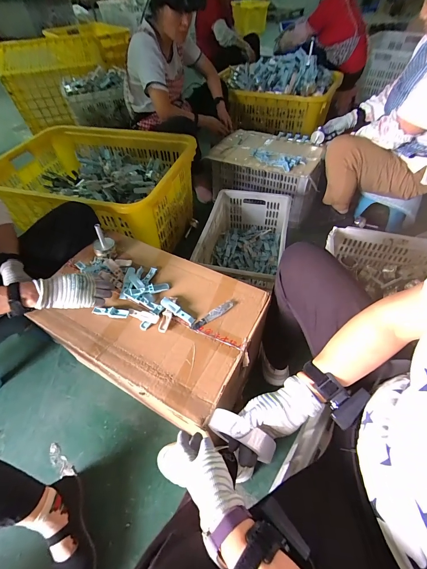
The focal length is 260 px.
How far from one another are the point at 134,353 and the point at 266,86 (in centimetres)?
173.5

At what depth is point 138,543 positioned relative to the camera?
64.4 centimetres

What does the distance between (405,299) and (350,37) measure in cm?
222.0

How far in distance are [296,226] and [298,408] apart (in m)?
1.050

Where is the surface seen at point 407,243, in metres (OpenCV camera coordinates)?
(0.660, -0.138, 0.884)

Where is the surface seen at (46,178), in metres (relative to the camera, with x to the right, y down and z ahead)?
(-0.883, -0.561, 1.372)

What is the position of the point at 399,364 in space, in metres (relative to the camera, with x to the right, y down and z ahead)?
(0.313, 0.135, 0.438)

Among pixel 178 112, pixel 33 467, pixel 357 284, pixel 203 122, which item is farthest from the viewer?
pixel 203 122

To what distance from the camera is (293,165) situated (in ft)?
3.713

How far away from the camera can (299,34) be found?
5.470 feet

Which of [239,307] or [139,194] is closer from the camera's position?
[239,307]

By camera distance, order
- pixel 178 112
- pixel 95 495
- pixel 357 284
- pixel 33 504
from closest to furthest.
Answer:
1. pixel 357 284
2. pixel 33 504
3. pixel 95 495
4. pixel 178 112

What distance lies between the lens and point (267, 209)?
1152mm

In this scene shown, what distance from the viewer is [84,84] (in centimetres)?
186.0

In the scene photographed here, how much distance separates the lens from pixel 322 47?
5.337 ft

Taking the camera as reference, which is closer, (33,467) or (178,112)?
(33,467)

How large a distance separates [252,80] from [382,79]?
1249 mm

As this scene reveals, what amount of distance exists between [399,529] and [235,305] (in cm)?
45.6

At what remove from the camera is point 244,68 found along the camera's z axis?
1.644 metres

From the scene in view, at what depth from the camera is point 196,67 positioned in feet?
4.856

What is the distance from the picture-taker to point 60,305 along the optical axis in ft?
1.980

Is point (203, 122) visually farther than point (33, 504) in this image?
Yes

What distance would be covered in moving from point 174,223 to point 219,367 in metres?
0.809
